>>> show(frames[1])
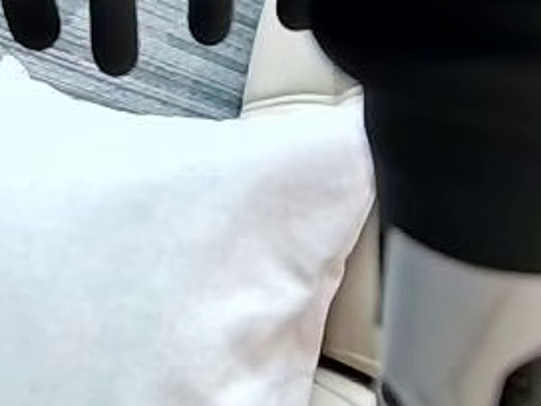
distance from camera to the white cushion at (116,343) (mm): 345
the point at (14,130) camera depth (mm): 455
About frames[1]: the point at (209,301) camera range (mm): 342
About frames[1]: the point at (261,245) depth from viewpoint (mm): 350
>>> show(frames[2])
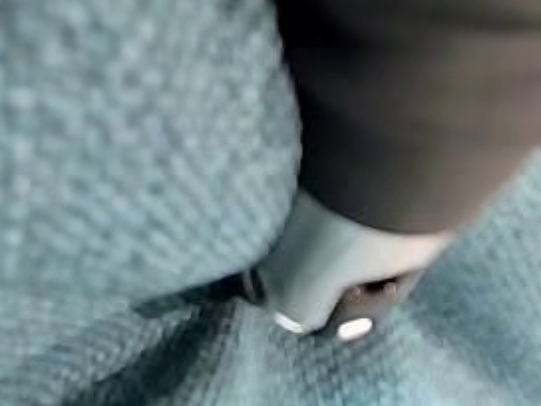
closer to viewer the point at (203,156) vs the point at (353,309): point at (203,156)
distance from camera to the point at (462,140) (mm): 72
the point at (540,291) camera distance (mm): 123
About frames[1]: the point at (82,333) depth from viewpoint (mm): 354
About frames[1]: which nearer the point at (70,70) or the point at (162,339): point at (162,339)
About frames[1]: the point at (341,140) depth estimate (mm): 366
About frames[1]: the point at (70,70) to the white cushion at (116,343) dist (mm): 349
